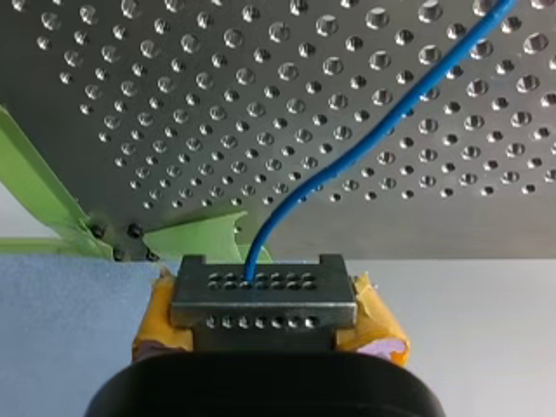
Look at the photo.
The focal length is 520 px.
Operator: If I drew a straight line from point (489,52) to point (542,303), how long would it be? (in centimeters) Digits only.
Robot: 38.2
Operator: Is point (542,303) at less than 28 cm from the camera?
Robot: Nope
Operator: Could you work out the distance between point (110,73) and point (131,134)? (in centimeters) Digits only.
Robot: 4.1
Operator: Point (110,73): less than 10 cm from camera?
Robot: Nope
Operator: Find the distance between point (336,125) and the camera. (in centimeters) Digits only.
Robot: 26.5
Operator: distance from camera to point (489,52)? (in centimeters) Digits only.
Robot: 22.5
